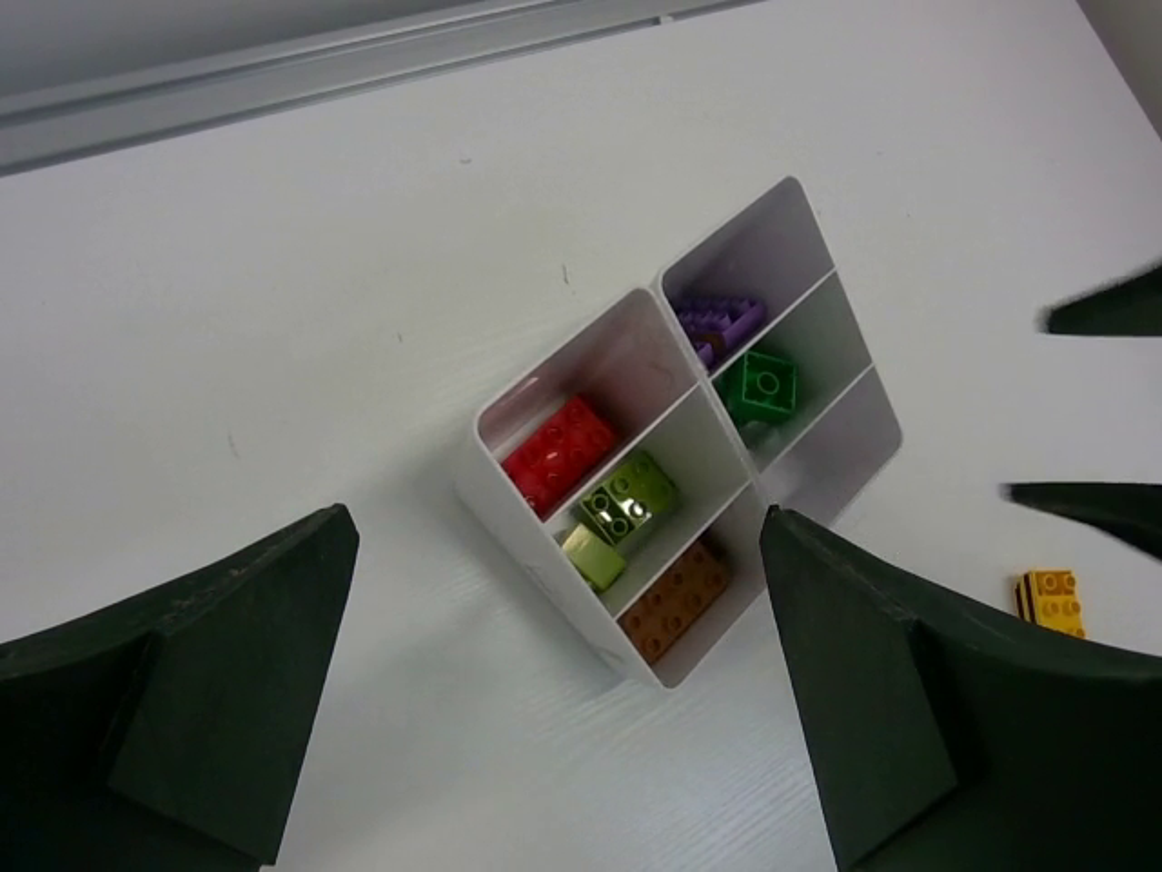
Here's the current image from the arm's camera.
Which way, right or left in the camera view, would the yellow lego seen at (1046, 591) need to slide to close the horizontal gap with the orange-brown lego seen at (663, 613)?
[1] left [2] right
1
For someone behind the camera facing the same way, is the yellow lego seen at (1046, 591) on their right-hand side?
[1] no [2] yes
2
